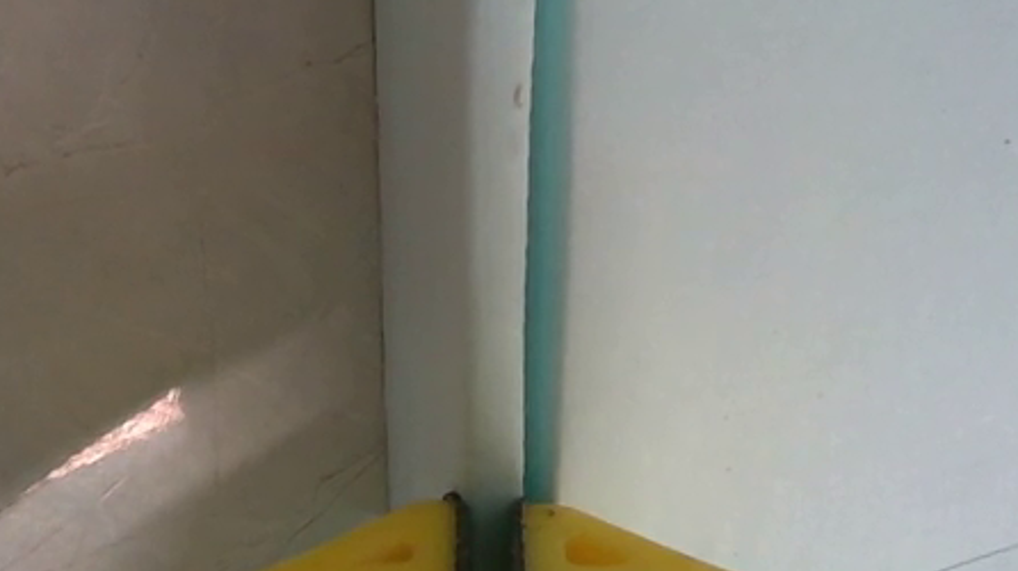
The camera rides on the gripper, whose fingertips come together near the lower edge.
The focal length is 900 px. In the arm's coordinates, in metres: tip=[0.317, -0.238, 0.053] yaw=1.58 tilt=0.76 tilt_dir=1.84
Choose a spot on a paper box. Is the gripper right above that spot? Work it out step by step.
Paper box: at (863, 167)
Spot straight below the gripper: (306, 429)
Error right in the image ~ 0.045 m
Error up in the image ~ 0.036 m
Image right, in the arm's axes = (cos(yaw), sin(yaw)) = (cos(1.58), sin(1.58)) = (-0.009, 1.000)
Image up, in the arm's axes = (-sin(yaw), cos(yaw)) = (-1.000, -0.009)
Move = error right * image right + error up * image up = 0.045 * (-0.009, 1.000) + 0.036 * (-1.000, -0.009) = (-0.036, 0.045) m
Goal = tip + move = (0.317, -0.238) + (-0.036, 0.045) = (0.281, -0.193) m
Distance to move = sqrt((-0.036)**2 + 0.045**2) = 0.058 m
Lined up (within 0.02 m)? 0.058 >= 0.02, so no
